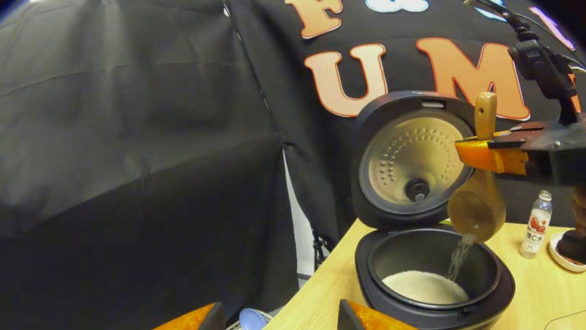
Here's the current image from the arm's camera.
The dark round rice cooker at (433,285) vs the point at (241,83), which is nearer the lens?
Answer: dark round rice cooker at (433,285)
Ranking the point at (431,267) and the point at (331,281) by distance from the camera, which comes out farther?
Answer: point at (331,281)
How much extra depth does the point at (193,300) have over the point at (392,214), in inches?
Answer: 10.1
